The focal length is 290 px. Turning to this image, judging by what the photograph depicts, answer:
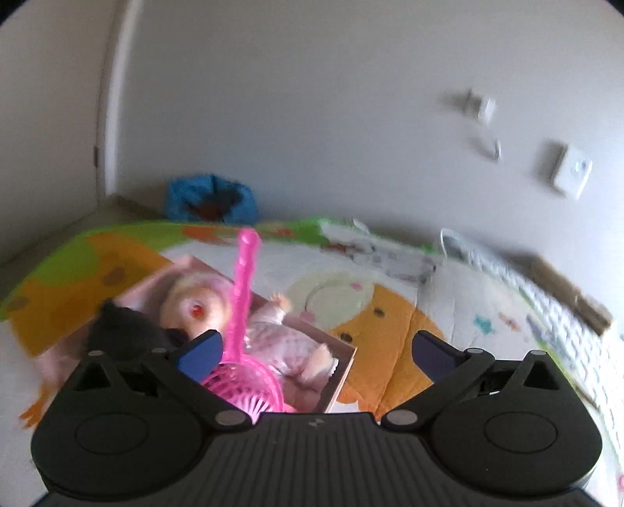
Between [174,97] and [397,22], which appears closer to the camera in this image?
[397,22]

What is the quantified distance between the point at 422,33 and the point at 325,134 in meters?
0.480

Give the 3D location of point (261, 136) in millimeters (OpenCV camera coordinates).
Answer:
(-197, -440, 947)

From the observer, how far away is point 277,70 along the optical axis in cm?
82.2

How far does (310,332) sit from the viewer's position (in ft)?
0.779

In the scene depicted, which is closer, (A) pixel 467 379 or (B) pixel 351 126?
(A) pixel 467 379

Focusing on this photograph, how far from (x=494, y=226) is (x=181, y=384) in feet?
3.367

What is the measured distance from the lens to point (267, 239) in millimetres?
519

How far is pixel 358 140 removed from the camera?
0.871 metres

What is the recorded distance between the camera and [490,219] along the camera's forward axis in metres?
0.852

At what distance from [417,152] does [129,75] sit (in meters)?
1.301

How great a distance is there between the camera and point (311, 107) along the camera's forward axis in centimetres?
85.8

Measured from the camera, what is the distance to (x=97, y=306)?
24.3 centimetres

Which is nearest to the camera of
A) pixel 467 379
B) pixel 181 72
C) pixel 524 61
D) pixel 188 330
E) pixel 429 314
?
pixel 467 379

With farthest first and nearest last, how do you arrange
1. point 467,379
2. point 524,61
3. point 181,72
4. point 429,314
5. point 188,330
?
point 181,72 → point 524,61 → point 429,314 → point 188,330 → point 467,379

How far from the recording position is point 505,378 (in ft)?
0.234

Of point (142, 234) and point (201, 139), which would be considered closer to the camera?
point (142, 234)

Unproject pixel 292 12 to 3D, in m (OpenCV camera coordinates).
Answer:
(-0.084, -0.835, 0.705)

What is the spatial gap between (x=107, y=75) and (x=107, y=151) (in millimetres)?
393

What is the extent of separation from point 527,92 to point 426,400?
1.028m

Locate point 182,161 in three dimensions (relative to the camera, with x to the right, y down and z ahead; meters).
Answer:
(-0.564, -0.417, 1.072)

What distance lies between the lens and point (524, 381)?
0.199ft

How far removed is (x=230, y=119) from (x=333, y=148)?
402 mm
